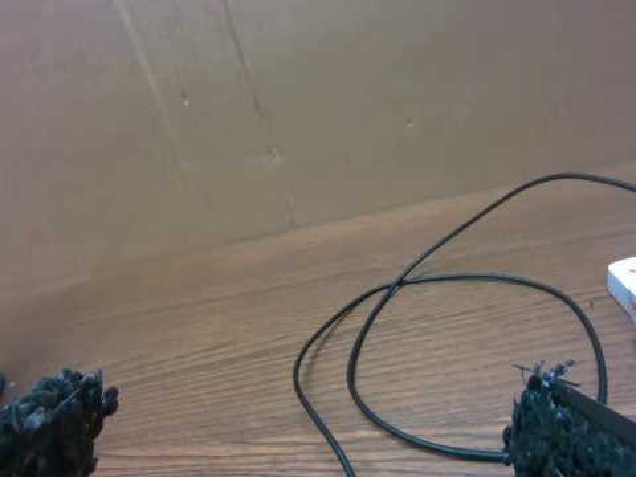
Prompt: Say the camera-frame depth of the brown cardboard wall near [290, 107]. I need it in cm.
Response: 58.7 cm

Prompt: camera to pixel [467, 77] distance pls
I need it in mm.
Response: 540 mm

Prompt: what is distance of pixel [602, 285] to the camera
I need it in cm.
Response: 36.5 cm

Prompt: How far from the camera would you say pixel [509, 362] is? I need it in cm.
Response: 32.2 cm

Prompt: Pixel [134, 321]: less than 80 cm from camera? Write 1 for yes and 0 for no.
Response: 1

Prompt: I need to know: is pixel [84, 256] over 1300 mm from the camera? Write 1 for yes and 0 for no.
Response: 0

